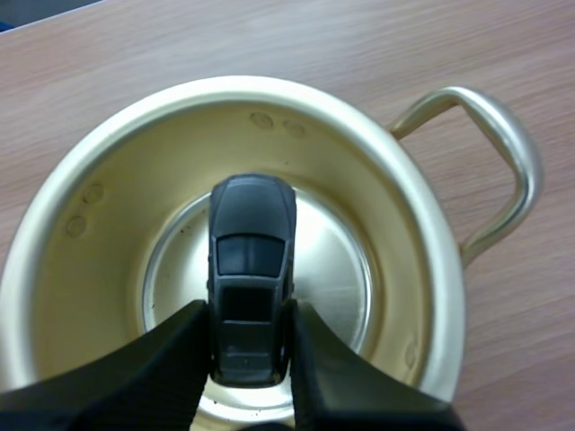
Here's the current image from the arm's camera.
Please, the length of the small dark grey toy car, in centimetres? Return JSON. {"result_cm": 6.7}
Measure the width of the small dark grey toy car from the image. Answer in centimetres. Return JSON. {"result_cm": 2.4}
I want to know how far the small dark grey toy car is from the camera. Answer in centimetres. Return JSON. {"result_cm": 9.7}
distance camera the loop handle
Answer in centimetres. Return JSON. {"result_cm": 18.2}
